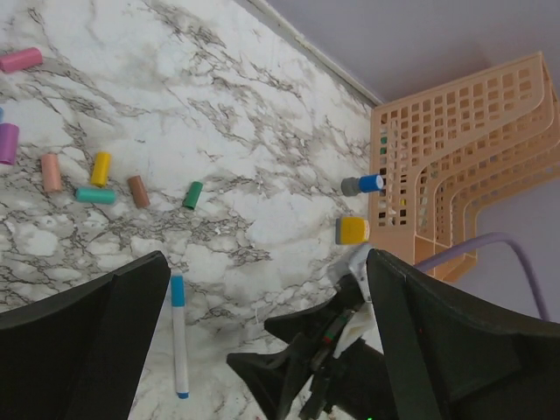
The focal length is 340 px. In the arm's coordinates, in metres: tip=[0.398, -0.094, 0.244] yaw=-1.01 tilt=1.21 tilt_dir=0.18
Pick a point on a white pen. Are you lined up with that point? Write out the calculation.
White pen: pixel (178, 290)
Spot straight below the gripper: (95, 267)
Offset right in the picture ≈ 0.078 m
Offset up in the picture ≈ -0.023 m
Picture right, in the arm's axes = (cos(yaw), sin(yaw)) = (cos(-1.01), sin(-1.01)) = (0.532, -0.847)
Picture up, in the arm's axes = (-sin(yaw), cos(yaw)) = (0.847, 0.532)
Move = offset right * picture right + offset up * picture up = 0.078 * (0.532, -0.847) + (-0.023) * (0.847, 0.532) = (0.022, -0.078) m
Target = tip + move = (0.398, -0.094) + (0.022, -0.078) = (0.420, -0.172) m
Length of the move = sqrt(0.022^2 + (-0.078)^2) = 0.081 m
Lined up (within 0.02 m)? 0.081 >= 0.02, so no
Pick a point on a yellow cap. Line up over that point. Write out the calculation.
Yellow cap: pixel (100, 175)
Spot straight below the gripper: (95, 267)
Offset right in the picture ≈ -0.007 m
Offset up in the picture ≈ 0.080 m
Picture right, in the arm's axes = (cos(yaw), sin(yaw)) = (cos(-1.01), sin(-1.01)) = (0.532, -0.847)
Picture up, in the arm's axes = (-sin(yaw), cos(yaw)) = (0.847, 0.532)
Move = offset right * picture right + offset up * picture up = -0.007 * (0.532, -0.847) + 0.080 * (0.847, 0.532) = (0.064, 0.048) m
Target = tip + move = (0.398, -0.094) + (0.064, 0.048) = (0.462, -0.046) m
Length of the move = sqrt(0.064^2 + 0.048^2) = 0.080 m
Already lined up (within 0.02 m)? 0.080 >= 0.02, so no
